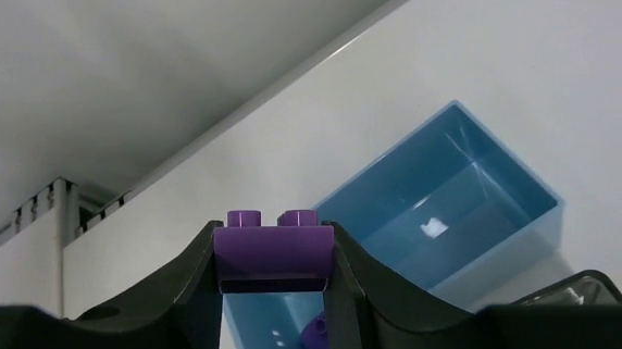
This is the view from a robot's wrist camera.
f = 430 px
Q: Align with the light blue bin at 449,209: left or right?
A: Right, judging by the image.
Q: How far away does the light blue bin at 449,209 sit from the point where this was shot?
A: Depth: 26.7cm.
